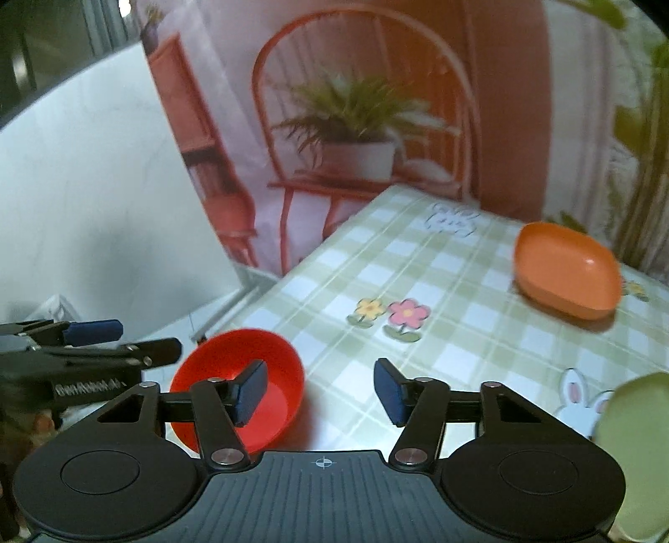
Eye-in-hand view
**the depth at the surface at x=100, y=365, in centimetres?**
Approximately 12.6 cm.

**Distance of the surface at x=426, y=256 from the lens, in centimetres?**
It's 37.6 cm away.

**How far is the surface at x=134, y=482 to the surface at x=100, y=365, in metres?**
Looks like 0.113 m.

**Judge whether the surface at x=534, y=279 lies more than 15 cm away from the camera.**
Yes

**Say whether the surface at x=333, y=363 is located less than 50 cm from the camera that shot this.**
Yes

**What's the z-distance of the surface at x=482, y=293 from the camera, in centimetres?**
I'd estimate 31.5 cm.

